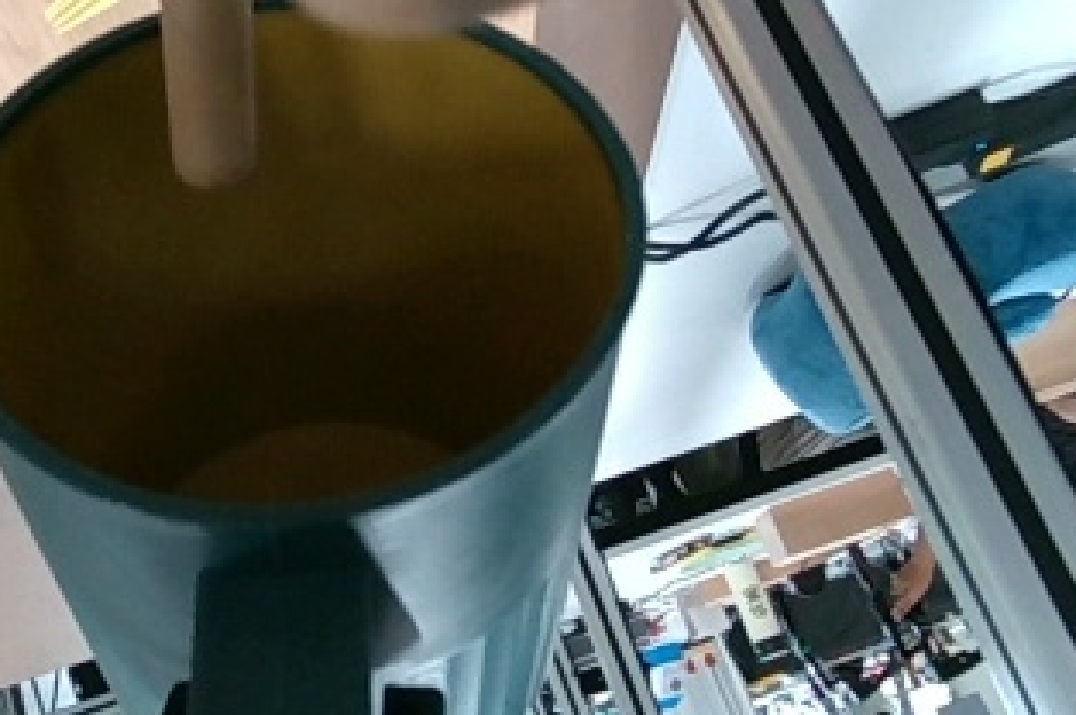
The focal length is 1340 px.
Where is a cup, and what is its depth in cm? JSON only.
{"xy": [287, 403], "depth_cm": 22.9}
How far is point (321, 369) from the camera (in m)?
0.224
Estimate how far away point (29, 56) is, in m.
0.515
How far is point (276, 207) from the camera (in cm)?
19.7
